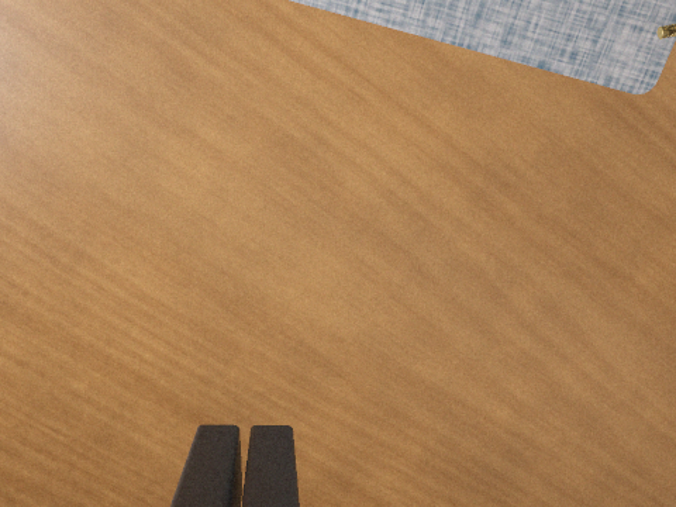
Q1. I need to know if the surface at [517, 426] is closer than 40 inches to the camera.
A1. yes

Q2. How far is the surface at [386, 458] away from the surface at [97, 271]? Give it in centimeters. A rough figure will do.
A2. 21 centimeters

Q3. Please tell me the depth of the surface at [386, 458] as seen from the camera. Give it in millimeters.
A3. 448 millimeters

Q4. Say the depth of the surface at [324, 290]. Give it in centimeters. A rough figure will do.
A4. 40 centimeters

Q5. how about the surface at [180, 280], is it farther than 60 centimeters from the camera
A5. no

